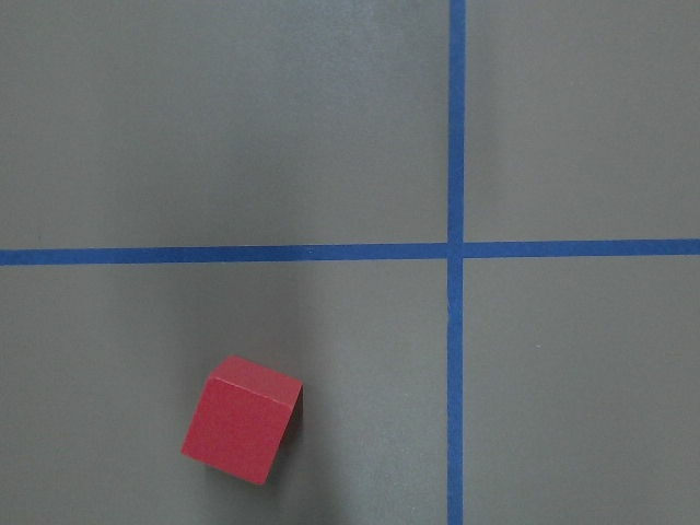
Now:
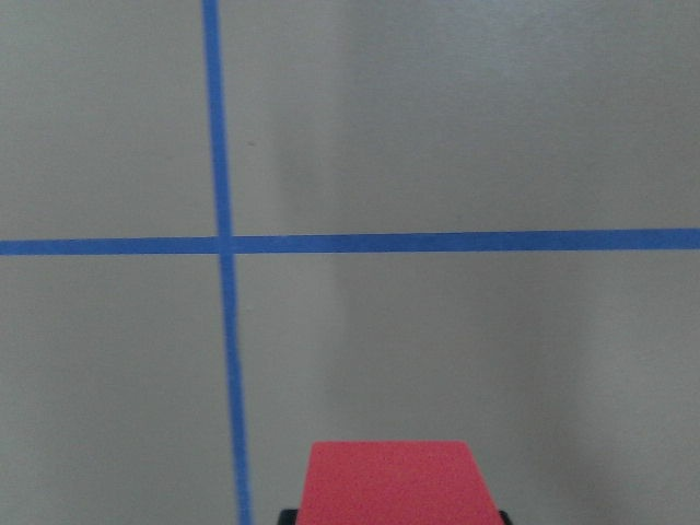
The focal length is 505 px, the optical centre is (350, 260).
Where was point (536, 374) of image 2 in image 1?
[107, 361]
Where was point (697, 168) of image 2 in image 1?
[206, 204]
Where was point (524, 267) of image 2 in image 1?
[93, 277]
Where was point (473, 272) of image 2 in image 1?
[56, 282]
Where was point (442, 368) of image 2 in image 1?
[36, 360]
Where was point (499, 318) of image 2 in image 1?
[77, 318]
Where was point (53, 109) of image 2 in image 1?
out of view
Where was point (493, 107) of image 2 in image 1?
[65, 154]
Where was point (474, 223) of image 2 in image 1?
[55, 243]
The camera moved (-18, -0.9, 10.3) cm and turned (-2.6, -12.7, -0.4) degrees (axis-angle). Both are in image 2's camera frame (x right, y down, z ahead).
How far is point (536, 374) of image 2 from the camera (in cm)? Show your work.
Same point in image 1: (107, 361)
Lens distortion: small
Corrected for the turn = (107, 361) rotated by (2.6, 12.7, 0.4) degrees = (234, 329)
Parallax in x = 234 - 536 = -302 px
Pixels from centre = 234 - 350 = -116 px
Depth = (focal length * move right - pixels from centre * move ahead) / parallax = (505 * (-18) - (-116) * 10.3) / (-302) = (-9090 - (-1194.8)) / (-302) = -7895.2 / (-302) = 26.1 cm
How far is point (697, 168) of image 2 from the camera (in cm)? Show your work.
Same point in image 1: (206, 204)
Lens distortion: small
Corrected for the turn = (206, 204) rotated by (2.6, 12.7, 0.4) degrees = (322, 182)
Parallax in x = 322 - 697 = -375 px
Pixels from centre = 322 - 350 = -28 px
Depth = (focal length * move right - pixels from centre * move ahead) / parallax = (505 * (-18) - (-28) * 10.3) / (-375) = (-9090 - (-288.4)) / (-375) = -8801.6 / (-375) = 23.5 cm
